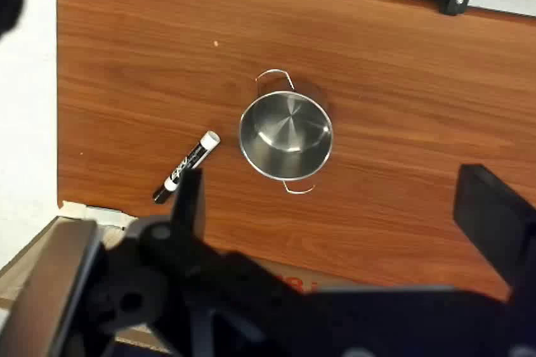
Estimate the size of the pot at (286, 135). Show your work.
Real size ≈ 10.1 cm
Opposite edges: (242, 114), (328, 157)
Apparent size = √((328 - 242)² + (157 - 114)²) = 96 px
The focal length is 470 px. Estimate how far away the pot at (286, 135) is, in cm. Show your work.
Distance from the camera = focal length × real size / apparent size = 470 × 10.1 / 96 = 49.4 cm
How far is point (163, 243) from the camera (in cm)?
11.0
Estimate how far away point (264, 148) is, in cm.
51.6
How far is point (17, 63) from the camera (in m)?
1.360
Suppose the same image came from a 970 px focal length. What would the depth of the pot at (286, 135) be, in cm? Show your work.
Distance from the camera = focal length × real size / apparent size = 970 × 10.1 / 96 = 102.1 cm
